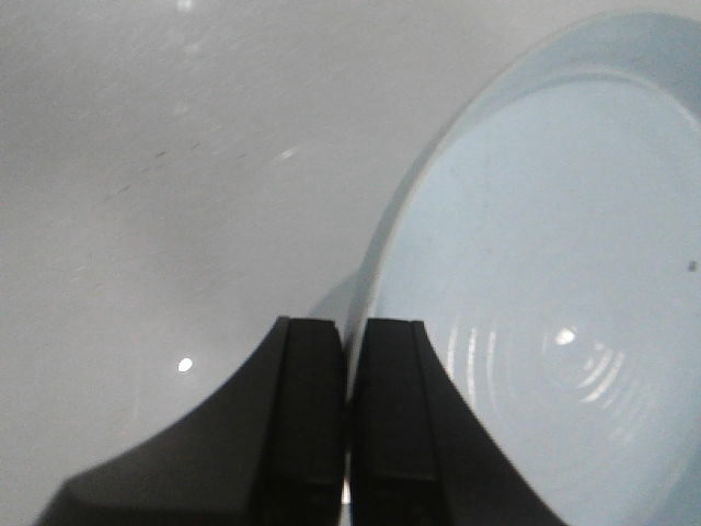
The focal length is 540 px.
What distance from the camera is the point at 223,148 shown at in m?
0.223

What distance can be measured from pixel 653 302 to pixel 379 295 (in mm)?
102

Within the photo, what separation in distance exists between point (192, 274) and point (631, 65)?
0.565 feet

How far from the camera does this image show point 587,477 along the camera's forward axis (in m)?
0.173

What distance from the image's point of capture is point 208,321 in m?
0.224

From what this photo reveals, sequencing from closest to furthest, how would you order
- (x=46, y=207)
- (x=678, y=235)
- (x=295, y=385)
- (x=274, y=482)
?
(x=274, y=482) → (x=295, y=385) → (x=678, y=235) → (x=46, y=207)

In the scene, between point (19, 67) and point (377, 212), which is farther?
point (377, 212)

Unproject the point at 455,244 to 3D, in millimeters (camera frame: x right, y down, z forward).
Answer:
(28, 2, 146)

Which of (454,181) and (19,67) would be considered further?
(19,67)

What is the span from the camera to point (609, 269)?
0.170 metres

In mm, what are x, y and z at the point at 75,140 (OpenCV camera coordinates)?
(-104, -37, 203)

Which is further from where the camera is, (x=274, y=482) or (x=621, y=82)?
(x=621, y=82)

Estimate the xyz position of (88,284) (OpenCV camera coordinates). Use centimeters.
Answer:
(-10.1, 1.8, 20.7)

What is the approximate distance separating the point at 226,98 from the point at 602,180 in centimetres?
14.7

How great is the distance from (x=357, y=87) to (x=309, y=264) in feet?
0.273

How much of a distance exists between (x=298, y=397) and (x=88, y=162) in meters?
0.158

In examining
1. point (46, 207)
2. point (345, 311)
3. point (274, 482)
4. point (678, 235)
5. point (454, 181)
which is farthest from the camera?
point (345, 311)

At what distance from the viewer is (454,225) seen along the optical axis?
0.145 metres

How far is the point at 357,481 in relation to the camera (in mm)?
77

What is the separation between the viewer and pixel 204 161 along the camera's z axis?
0.724 feet

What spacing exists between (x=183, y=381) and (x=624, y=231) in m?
0.174

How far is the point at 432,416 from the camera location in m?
0.084

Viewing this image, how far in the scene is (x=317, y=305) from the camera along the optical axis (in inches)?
9.51
